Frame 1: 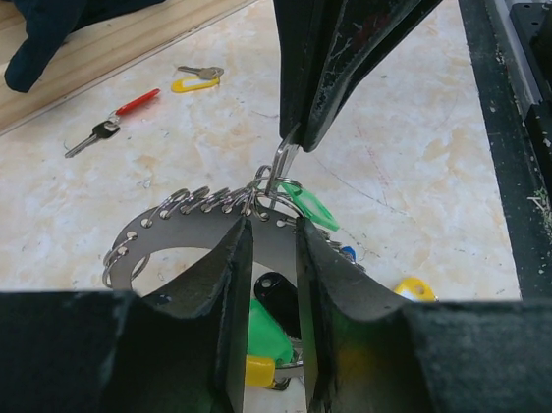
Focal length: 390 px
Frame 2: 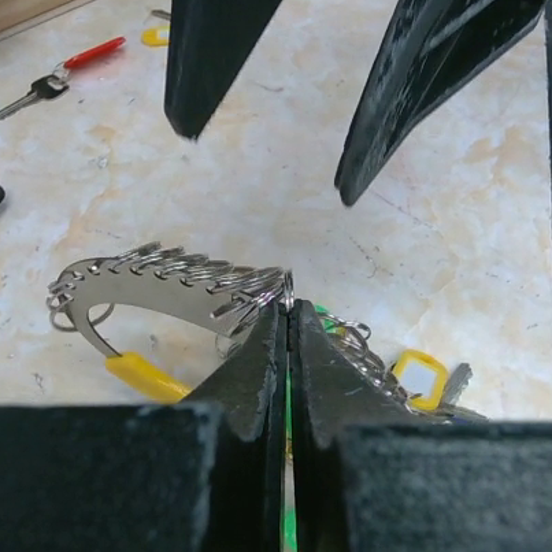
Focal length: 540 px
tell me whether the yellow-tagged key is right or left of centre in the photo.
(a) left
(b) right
(b)

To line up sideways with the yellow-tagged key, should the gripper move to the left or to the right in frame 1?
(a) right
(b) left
(b)

